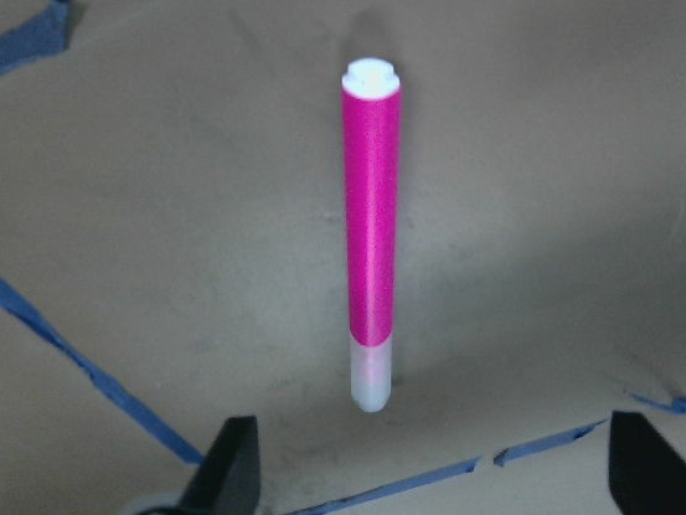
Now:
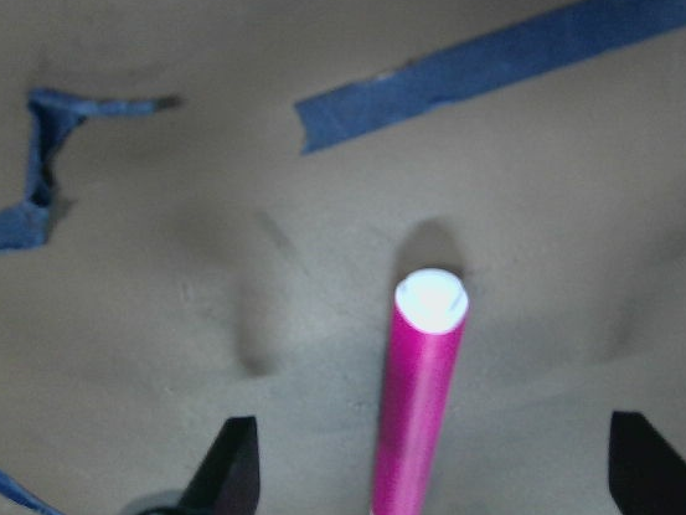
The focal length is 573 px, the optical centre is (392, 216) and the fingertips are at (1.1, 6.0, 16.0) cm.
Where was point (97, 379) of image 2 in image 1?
[111, 194]
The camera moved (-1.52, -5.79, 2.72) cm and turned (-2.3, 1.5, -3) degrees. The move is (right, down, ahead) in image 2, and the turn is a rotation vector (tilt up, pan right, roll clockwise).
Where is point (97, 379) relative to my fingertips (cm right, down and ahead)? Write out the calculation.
Match in image 1: (111, 194)
Lens distortion: small
With the camera's turn undone = (111, 194) rotated by (2.3, -1.5, 3) degrees = (93, 155)
Shift in y = 155 − 379 = -224 px
Pixels from centre = 155 − 216 = -61 px
Depth = (focal length × move down − pixels from centre × move ahead) ÷ shift = (573 × (-5.79) − (-61) × 2.72) ÷ (-224) = (-3317.67 − (-165.92)) ÷ (-224) = -3151.75 ÷ (-224) = 14.1 cm
Right of the camera = (x − centre x) × depth ÷ focal length = (97 − 392) × 14.1 ÷ 573 = -7.3 cm
Down from the camera = (y − centre y) × depth ÷ focal length = (379 − 216) × 14.1 ÷ 573 = 4.0 cm
Offset = (right, down, depth) − fingertips = (-7.3, 4.0, 14.1) − (1.1, 6.0, 16.0) = (-8.4, -2.0, -1.9) cm
Between the fingers? no
